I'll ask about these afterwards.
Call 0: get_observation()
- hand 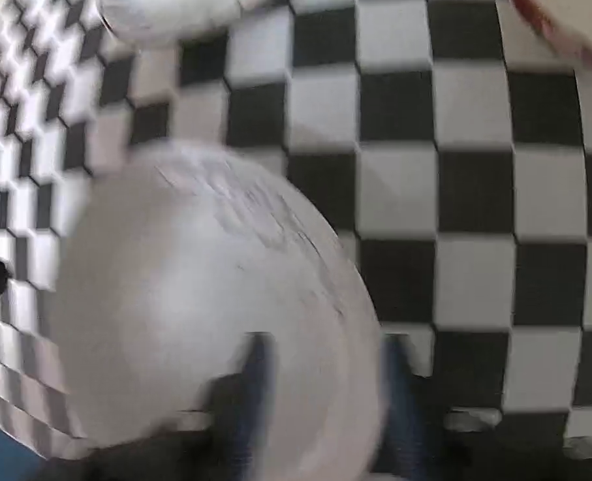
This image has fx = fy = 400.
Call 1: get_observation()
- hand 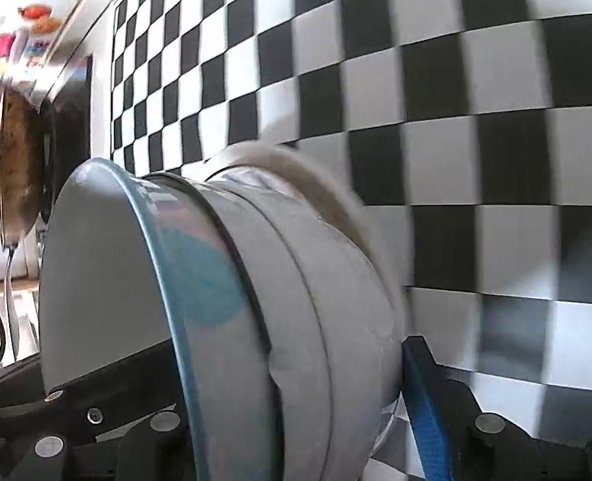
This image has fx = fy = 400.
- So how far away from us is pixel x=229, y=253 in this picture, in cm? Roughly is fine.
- 9 cm.
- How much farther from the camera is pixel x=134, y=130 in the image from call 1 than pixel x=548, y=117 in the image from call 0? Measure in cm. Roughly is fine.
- 29 cm.
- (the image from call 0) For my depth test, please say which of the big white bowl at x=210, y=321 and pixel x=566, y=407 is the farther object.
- The big white bowl at x=210, y=321.
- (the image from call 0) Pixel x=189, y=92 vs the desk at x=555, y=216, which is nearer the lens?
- The desk at x=555, y=216.
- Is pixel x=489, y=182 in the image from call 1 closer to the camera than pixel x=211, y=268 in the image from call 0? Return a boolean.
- True
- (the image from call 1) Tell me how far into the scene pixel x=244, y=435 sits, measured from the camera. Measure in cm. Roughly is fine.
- 8 cm.
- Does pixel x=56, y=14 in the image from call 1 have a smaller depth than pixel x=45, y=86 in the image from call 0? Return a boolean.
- False
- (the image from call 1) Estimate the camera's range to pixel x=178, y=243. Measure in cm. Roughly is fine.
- 8 cm.
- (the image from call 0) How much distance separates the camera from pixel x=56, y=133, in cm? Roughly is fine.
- 27 cm.
